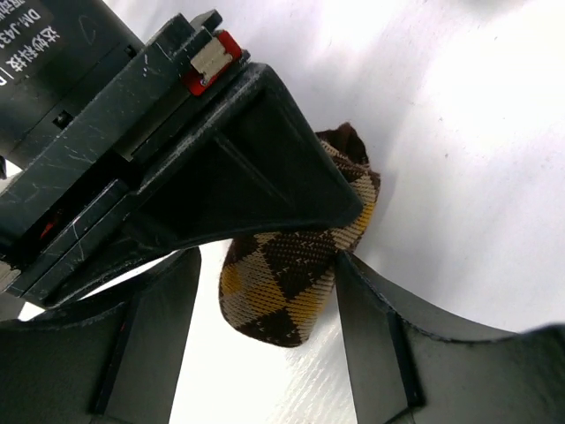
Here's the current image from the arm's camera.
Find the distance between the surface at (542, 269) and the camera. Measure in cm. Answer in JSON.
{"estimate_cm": 15.4}
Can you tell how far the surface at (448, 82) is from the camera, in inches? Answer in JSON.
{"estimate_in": 6.8}
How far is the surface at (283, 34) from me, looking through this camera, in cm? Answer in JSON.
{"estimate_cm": 20.2}
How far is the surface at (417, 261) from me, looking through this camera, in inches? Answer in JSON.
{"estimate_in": 6.7}
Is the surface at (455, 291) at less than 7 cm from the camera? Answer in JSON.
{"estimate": false}
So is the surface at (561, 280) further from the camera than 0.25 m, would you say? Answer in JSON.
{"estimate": false}
